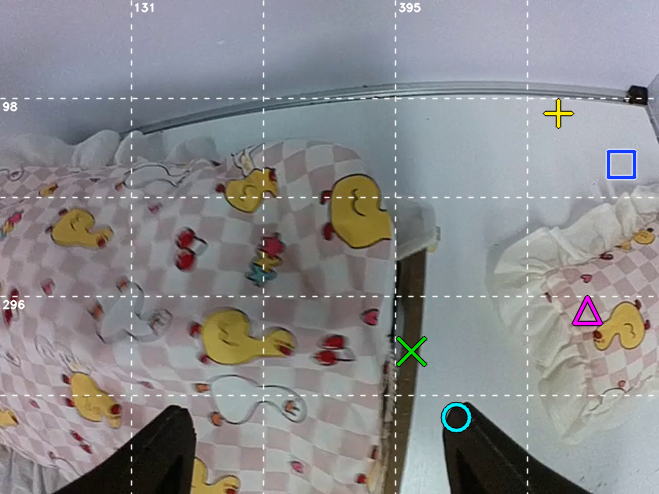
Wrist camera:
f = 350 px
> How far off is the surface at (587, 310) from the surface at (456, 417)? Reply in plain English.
In the real scene, the surface at (456, 417) and the surface at (587, 310) are separated by 8 inches, point to point.
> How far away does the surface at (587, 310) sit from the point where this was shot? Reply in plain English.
The z-distance from the camera to the surface at (587, 310) is 9 inches.
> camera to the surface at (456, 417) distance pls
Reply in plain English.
The surface at (456, 417) appears at a camera distance of 4 inches.
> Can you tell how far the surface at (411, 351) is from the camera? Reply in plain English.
From the lens, the surface at (411, 351) is about 8 inches away.
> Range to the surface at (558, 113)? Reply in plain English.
Looking through the camera, the surface at (558, 113) is about 13 inches away.
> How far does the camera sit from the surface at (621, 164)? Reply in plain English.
In camera coordinates, the surface at (621, 164) has a depth of 11 inches.
